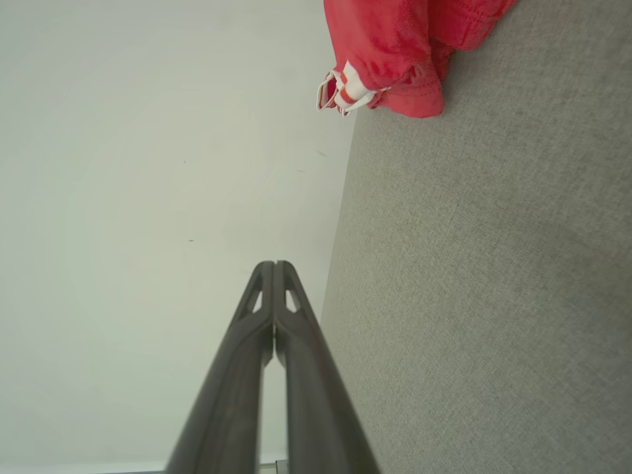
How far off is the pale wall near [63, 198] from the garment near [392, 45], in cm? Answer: 56.4cm
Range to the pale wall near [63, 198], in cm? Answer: The camera is 48.9cm from the pale wall near [63, 198].
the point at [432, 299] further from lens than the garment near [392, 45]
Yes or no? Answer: Yes.
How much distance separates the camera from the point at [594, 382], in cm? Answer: The point at [594, 382] sits about 12.3cm away.
